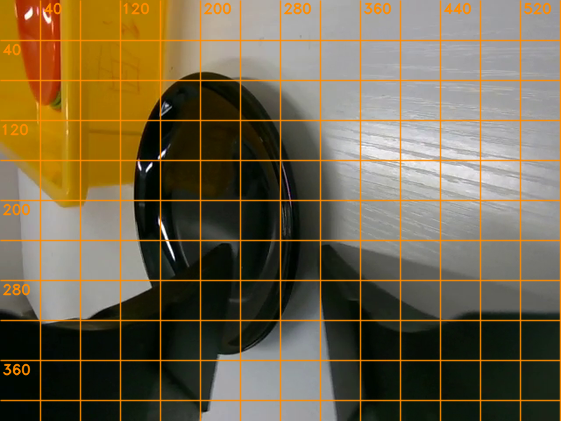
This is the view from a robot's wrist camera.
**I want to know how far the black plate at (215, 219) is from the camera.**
That's 19.1 centimeters.

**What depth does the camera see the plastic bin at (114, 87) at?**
The plastic bin at (114, 87) sits about 20.7 centimeters away.

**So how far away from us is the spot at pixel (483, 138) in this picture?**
It's about 10.5 centimeters away.

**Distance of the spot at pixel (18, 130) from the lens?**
The camera is 42.3 centimeters from the spot at pixel (18, 130).

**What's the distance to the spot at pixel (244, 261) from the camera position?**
Its depth is about 17.4 centimeters.

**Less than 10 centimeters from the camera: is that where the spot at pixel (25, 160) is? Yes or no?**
No.

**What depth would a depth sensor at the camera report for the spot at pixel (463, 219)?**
The camera is 11.1 centimeters from the spot at pixel (463, 219).

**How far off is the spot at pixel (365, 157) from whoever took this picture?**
About 13.3 centimeters from the camera.

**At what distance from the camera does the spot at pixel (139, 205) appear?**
Roughly 22.5 centimeters.

